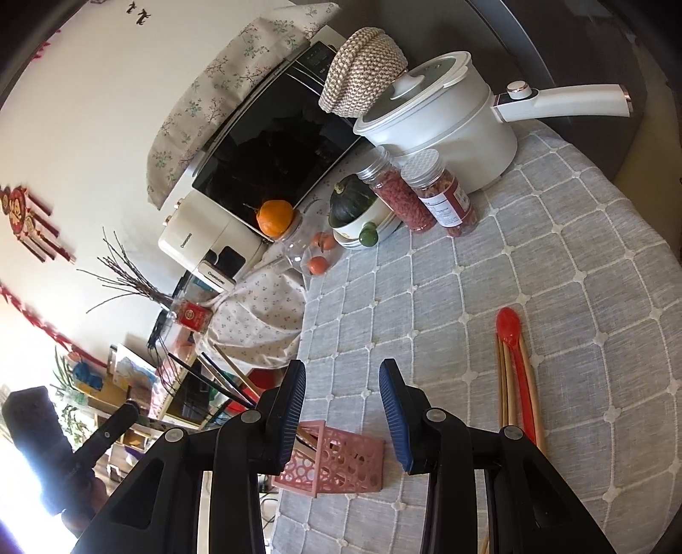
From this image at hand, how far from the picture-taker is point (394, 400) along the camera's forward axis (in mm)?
92

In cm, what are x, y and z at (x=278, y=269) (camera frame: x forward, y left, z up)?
(66.6, 16.7, 7.9)

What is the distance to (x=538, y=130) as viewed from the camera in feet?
0.913

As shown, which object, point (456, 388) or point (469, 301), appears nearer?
point (456, 388)

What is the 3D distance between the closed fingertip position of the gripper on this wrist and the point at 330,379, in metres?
0.285

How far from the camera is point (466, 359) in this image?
25.6 centimetres

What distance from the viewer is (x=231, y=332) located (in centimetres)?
75.6

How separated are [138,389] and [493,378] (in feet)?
5.346

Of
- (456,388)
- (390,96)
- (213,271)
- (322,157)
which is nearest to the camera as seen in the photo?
(456,388)

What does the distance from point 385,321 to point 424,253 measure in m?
0.118

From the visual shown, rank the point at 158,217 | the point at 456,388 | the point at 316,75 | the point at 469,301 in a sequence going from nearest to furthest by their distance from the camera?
1. the point at 456,388
2. the point at 469,301
3. the point at 316,75
4. the point at 158,217

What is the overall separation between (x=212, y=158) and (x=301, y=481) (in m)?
0.610

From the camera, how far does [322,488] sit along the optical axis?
193mm

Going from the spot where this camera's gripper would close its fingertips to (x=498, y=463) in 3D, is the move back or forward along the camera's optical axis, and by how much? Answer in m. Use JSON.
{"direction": "back", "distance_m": 0.071}

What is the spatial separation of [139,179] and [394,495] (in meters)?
1.120

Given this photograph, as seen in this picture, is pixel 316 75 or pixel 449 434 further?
pixel 316 75

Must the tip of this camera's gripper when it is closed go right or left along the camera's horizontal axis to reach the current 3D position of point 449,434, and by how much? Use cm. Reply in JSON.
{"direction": "right", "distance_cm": 3.2}

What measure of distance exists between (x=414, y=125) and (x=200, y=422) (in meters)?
1.407

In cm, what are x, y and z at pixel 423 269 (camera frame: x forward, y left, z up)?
(36.7, -11.7, 4.4)

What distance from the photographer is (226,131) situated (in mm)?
440

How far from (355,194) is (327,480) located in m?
0.426

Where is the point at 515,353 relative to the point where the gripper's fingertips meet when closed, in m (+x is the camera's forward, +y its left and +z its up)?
(0.083, -0.167, -0.016)

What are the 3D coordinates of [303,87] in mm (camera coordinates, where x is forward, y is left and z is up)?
(418, 84, 452)

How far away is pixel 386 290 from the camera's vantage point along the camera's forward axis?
1.323 ft

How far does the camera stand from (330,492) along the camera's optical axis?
196 mm

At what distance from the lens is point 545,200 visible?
24.5cm

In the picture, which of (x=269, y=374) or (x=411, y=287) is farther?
(x=269, y=374)
